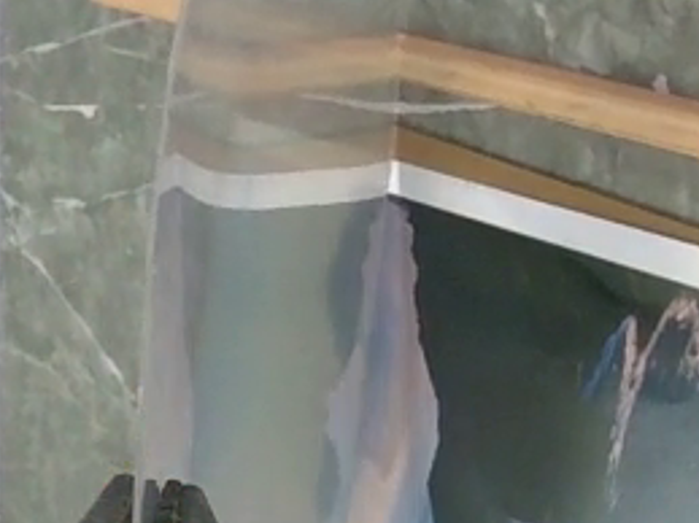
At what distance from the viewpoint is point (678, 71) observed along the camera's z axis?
50.0 cm

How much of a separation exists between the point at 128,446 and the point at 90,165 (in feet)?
0.576

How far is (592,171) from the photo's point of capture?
52.4 centimetres

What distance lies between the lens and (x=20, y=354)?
0.768 meters

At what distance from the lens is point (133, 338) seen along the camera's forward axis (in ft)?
2.294

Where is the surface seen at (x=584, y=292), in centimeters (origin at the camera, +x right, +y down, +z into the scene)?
(10.0, 1.4, 52.1)

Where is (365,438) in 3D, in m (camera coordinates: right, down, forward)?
(0.007, 0.090, 0.593)

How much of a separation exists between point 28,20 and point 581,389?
1.429 ft

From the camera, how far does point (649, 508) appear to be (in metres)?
0.506

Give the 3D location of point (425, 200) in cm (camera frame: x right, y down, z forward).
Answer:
(3.4, -2.8, 56.9)

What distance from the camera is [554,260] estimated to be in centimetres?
53.0

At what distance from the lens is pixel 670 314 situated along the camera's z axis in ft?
1.636

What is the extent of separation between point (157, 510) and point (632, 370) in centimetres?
41.2

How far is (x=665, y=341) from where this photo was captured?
19.74 inches

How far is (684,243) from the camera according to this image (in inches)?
19.49
